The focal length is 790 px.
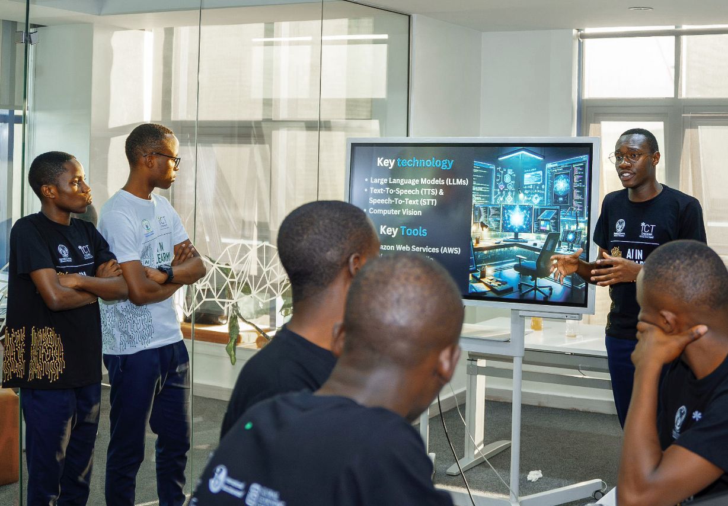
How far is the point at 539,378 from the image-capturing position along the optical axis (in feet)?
14.7

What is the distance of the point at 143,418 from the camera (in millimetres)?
2873

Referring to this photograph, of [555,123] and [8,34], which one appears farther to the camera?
[555,123]

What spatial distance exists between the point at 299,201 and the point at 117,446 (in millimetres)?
1662

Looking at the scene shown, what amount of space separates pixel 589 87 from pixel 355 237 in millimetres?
4521

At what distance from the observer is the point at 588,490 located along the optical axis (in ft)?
12.3

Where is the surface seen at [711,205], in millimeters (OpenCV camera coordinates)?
(2272, -312, 5188)

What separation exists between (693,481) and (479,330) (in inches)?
86.8

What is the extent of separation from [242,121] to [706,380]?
2.59 metres

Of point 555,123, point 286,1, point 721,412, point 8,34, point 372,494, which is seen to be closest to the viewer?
point 372,494

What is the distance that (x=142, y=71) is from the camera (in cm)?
308

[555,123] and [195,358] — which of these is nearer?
[195,358]

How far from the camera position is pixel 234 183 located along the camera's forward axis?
3631 mm

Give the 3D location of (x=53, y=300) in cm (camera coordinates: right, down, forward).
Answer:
(-99, 15, 253)

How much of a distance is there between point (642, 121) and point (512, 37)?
1056 mm

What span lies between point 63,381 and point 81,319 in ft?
0.70

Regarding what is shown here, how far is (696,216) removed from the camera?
10.4 ft

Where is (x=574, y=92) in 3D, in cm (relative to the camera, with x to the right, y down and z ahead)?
(143, -109, 539)

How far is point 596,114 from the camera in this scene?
18.0 feet

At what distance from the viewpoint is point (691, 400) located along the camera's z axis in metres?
1.56

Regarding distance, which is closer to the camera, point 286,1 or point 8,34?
point 8,34

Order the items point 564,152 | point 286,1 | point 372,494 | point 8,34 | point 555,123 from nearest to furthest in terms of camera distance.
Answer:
1. point 372,494
2. point 8,34
3. point 564,152
4. point 286,1
5. point 555,123

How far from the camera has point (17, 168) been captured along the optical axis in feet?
9.29
